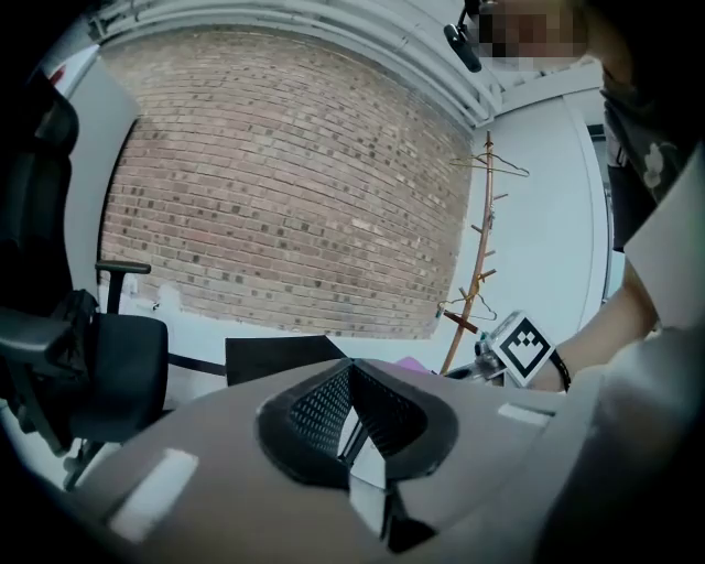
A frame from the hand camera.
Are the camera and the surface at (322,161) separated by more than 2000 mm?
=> no
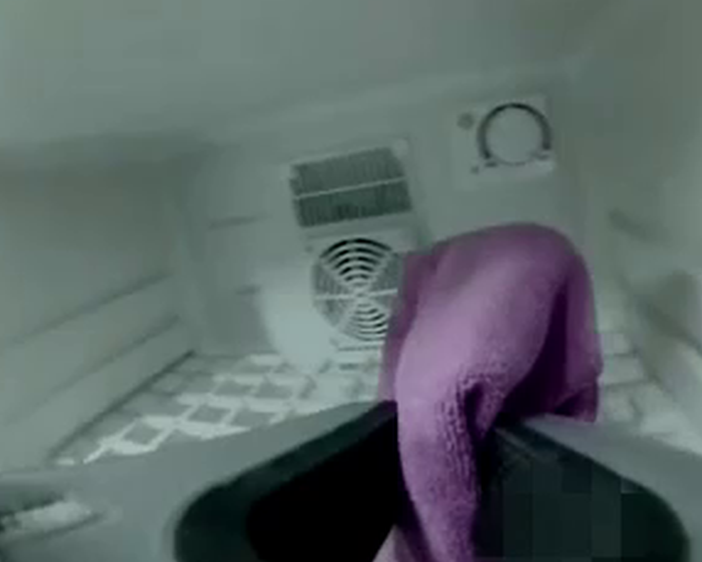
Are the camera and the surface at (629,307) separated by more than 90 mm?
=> yes
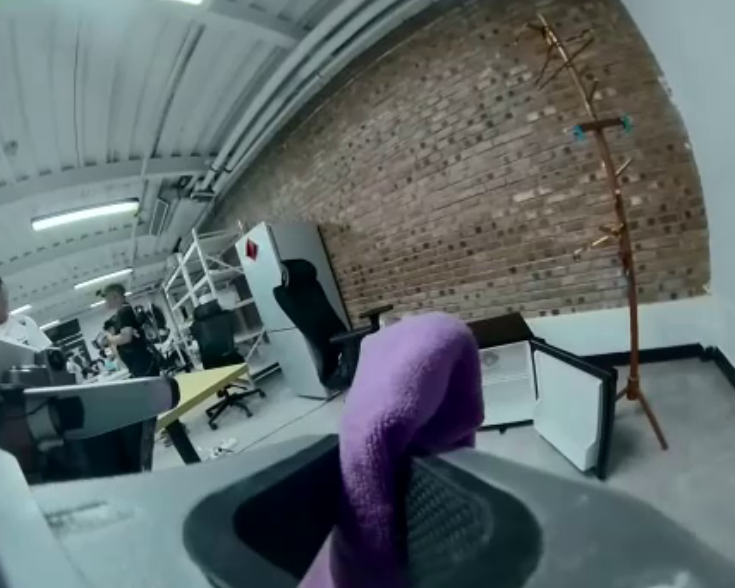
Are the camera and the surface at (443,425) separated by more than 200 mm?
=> no
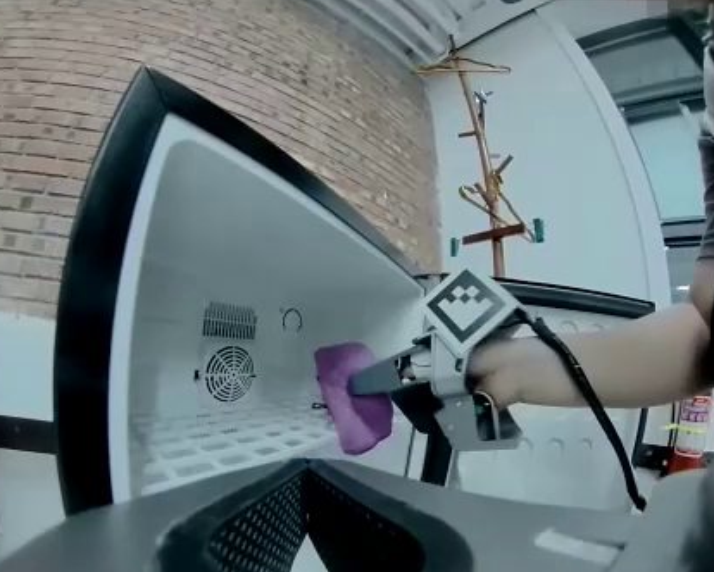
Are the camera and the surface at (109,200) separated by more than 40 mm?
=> yes
